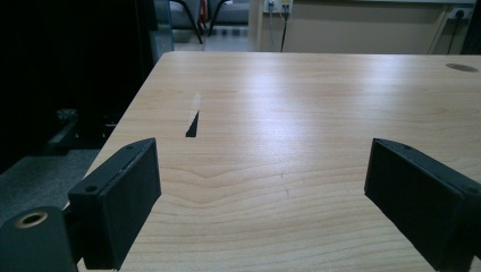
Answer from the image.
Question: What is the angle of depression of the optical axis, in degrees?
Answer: 33 degrees

